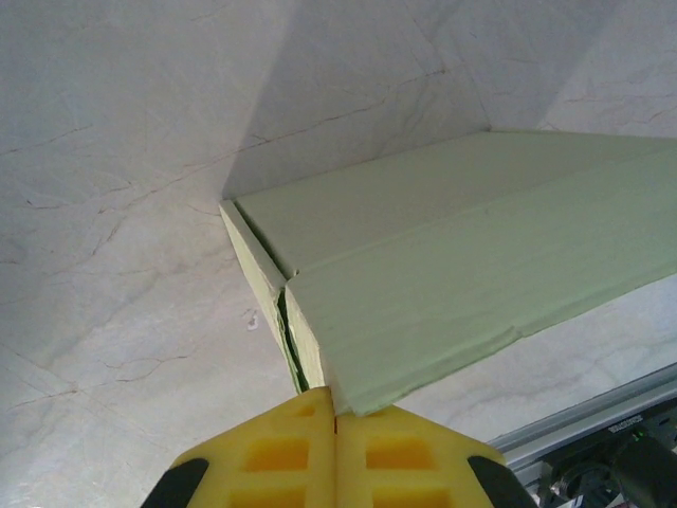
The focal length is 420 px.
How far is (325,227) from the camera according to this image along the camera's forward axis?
0.463ft

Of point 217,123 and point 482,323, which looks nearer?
point 482,323

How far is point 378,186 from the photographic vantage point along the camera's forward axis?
0.172 metres

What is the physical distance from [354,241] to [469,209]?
1.53 inches

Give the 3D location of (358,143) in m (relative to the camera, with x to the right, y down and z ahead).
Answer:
(0.013, -0.055, 0.204)

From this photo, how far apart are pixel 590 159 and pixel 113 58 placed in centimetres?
18.3

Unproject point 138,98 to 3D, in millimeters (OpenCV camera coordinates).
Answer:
(-77, -62, 163)

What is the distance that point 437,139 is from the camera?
0.721ft

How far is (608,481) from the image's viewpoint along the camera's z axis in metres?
0.403

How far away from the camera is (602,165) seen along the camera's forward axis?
0.146 meters

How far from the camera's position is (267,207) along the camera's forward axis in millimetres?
170

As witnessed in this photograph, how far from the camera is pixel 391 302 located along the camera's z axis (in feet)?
0.326

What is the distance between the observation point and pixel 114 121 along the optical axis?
0.163 metres

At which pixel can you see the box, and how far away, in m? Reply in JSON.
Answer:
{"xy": [444, 245], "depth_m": 0.117}

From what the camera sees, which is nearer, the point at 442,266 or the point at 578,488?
the point at 442,266

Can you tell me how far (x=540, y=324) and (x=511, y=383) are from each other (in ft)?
0.862

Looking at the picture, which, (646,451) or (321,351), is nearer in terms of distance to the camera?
(321,351)

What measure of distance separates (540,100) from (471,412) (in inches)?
8.80
